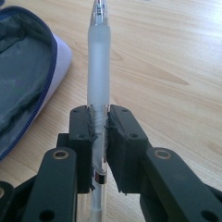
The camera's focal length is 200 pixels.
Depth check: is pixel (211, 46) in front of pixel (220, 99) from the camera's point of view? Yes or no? No.
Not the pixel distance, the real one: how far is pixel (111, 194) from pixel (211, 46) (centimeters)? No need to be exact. Just about 19 cm.
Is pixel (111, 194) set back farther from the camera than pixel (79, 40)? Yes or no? No.
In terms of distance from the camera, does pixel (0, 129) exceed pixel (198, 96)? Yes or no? No.
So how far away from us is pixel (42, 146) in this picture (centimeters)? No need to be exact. Maybe 18 cm.
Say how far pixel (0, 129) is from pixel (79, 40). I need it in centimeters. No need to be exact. Best guess: 14 cm.
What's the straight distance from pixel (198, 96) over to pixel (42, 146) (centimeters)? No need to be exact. roughly 16 cm
